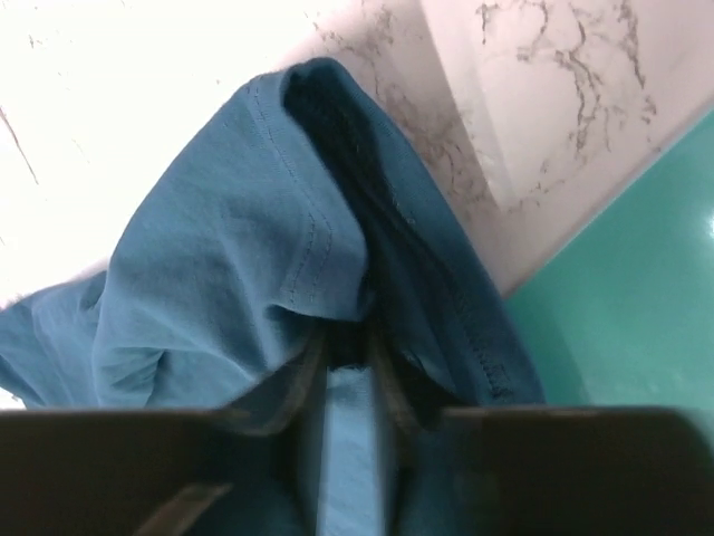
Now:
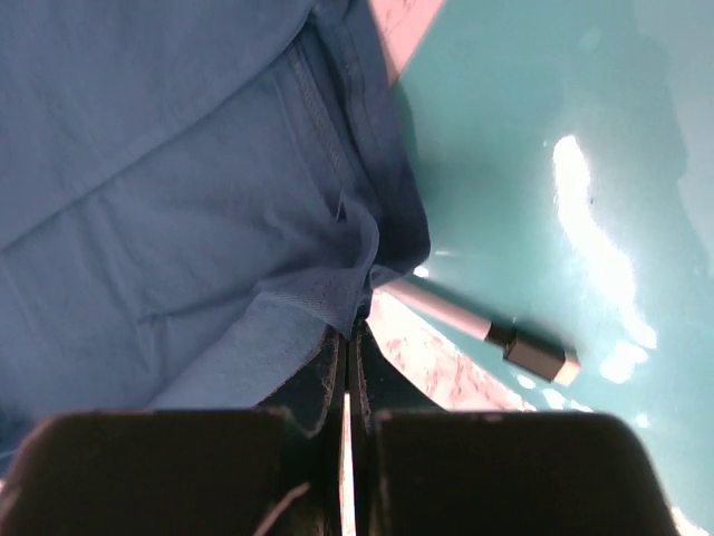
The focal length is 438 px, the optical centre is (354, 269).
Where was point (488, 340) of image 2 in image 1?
out of view
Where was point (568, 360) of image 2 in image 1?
out of view
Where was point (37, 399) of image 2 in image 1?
hidden
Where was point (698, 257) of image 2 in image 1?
out of view
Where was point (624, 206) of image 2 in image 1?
out of view
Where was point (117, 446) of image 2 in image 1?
on the gripper
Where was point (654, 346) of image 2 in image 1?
out of view
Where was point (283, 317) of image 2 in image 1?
moved
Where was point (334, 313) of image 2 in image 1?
moved
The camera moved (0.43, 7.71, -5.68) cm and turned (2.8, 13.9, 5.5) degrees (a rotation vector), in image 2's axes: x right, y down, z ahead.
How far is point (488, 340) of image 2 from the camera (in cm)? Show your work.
In image 1: out of view, so can't triangulate
Depth by eye ≈ 19.8 cm
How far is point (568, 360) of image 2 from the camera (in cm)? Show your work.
In image 1: out of view, so can't triangulate
Depth by eye ≈ 18.8 cm
